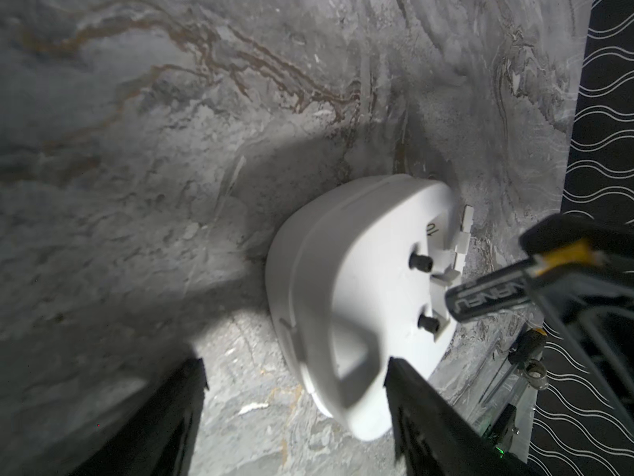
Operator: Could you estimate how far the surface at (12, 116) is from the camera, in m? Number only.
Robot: 0.054
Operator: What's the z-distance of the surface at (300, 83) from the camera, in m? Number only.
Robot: 0.103
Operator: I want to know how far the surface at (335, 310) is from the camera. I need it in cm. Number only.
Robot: 8.1
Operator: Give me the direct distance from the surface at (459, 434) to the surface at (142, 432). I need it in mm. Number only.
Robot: 78
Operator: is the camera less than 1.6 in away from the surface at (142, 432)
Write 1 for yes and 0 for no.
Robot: 0
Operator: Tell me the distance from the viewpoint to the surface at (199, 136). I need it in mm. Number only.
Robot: 82
